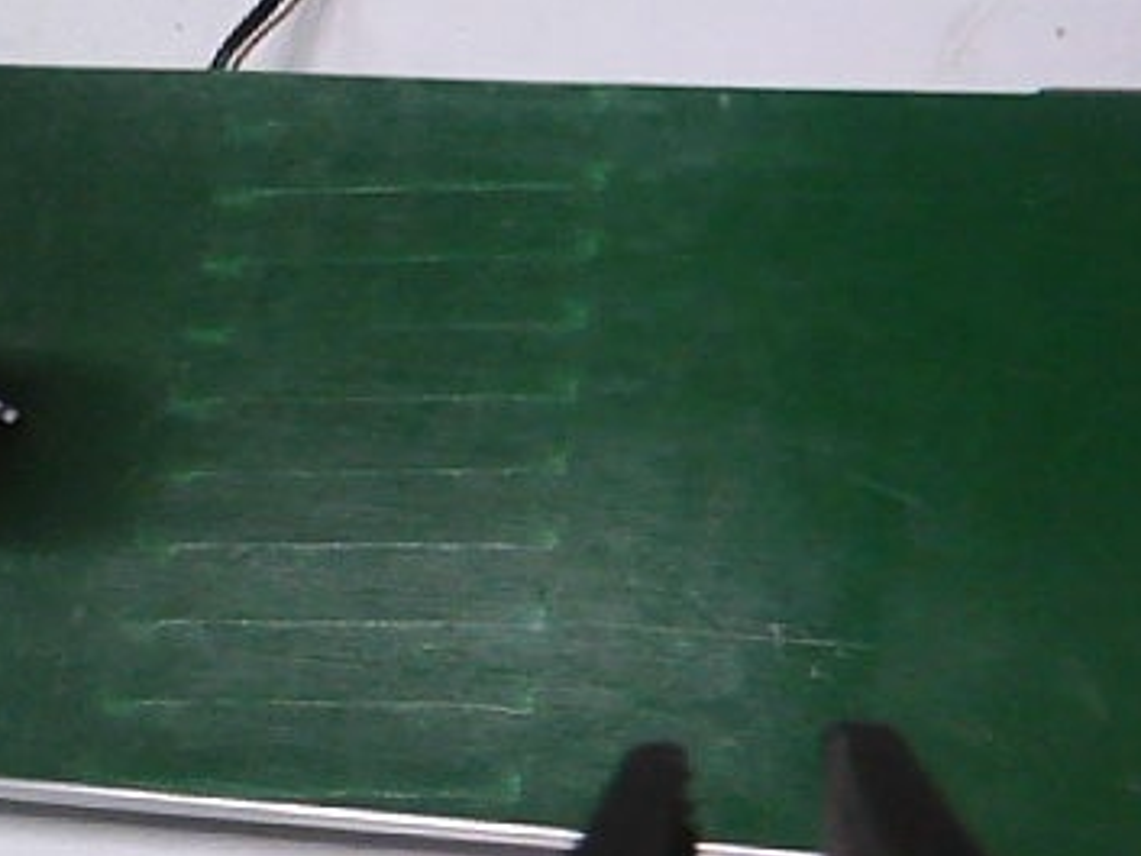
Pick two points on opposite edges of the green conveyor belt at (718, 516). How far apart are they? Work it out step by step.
Physical span ≈ 14.4 cm
Opposite edges: (712, 833), (727, 90)
Span in the image = √((727 − 712)² + (833 − 90)²) = 743 px
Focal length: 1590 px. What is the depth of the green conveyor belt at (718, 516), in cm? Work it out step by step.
Depth = focal length × physical span ÷ span in the image = 1590 × 14.4 ÷ 743 = 30.8 cm
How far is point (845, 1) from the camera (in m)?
0.404
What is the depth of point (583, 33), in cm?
41.0
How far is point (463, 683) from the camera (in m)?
0.285
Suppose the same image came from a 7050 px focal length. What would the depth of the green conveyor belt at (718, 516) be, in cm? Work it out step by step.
Depth = focal length × physical span ÷ span in the image = 7050 × 14.4 ÷ 743 = 136.6 cm
